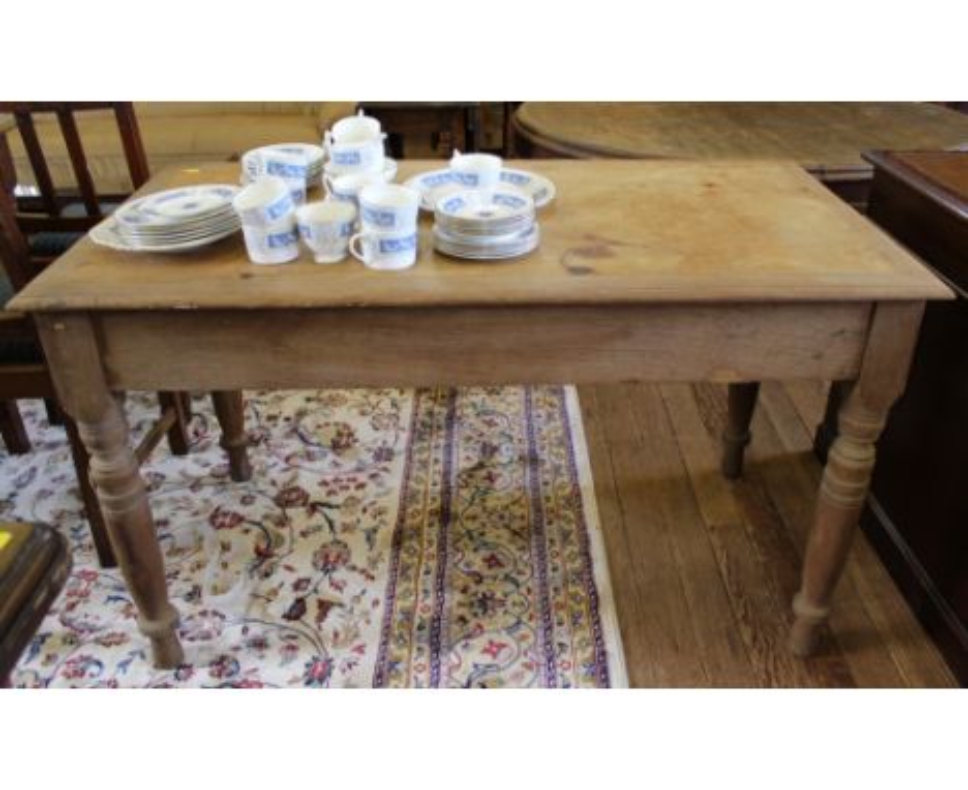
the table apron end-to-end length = 1.20 metres
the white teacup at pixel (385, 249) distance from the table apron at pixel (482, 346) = 0.20 metres
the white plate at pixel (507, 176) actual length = 0.25 metres
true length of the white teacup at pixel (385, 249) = 0.10 metres
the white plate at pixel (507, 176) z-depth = 2.00 metres
